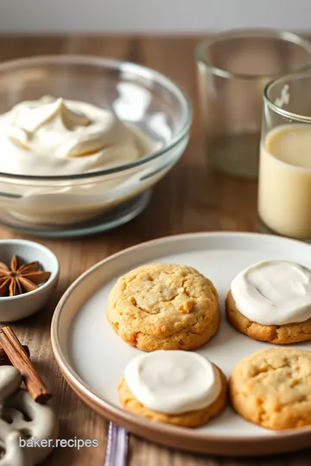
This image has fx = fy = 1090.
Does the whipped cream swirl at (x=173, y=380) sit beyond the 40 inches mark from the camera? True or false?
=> false
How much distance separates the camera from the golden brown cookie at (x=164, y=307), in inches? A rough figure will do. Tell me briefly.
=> Looks like 27 inches.
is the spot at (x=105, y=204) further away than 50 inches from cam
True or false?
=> false
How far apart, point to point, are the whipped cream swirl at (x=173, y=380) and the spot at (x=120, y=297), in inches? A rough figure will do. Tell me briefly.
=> 4 inches
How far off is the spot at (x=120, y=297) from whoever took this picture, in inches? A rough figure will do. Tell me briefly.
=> Estimated at 28 inches.
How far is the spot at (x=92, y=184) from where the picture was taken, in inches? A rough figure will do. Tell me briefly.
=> Approximately 31 inches.
